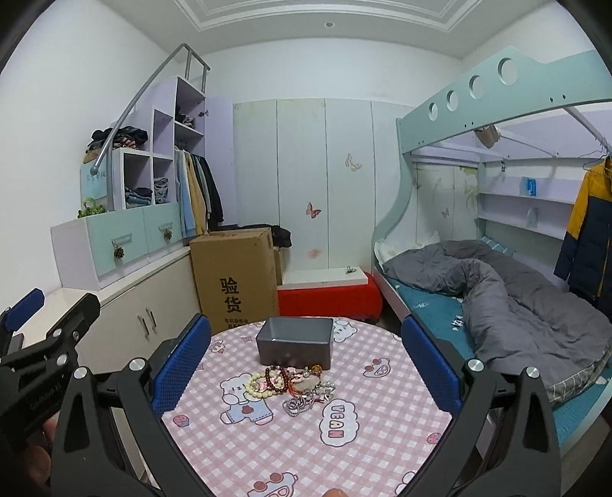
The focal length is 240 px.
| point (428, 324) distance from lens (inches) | 38.1 |
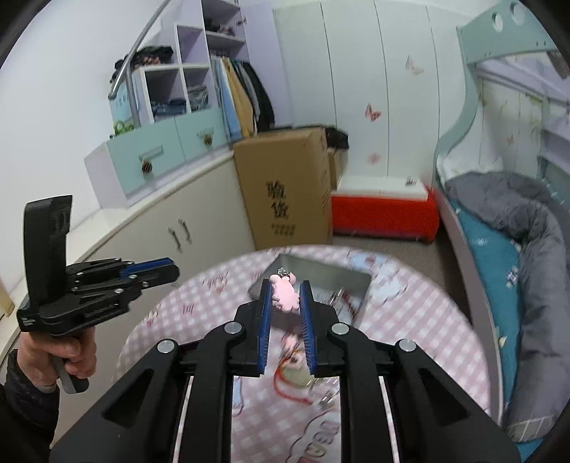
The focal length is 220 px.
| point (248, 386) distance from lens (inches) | 8.8 |
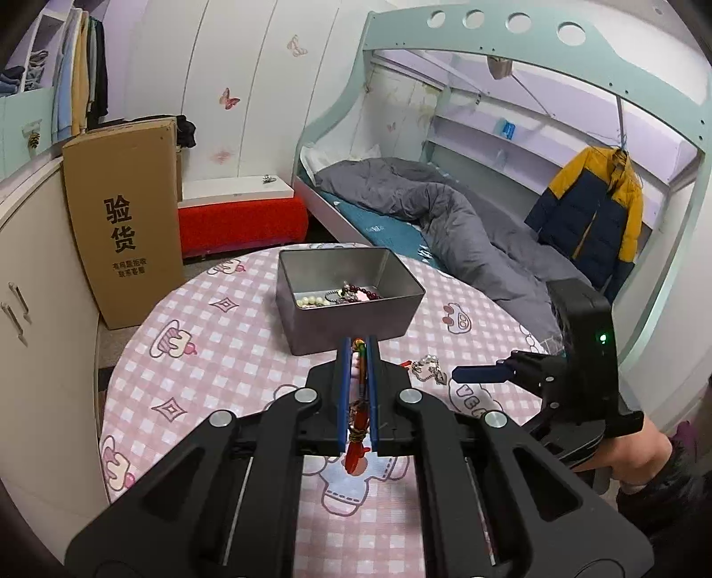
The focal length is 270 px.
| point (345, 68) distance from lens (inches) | 55.5 |
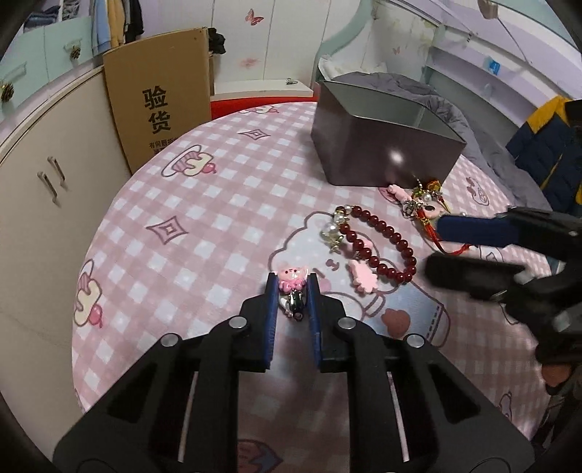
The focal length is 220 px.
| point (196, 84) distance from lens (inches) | 28.2 |
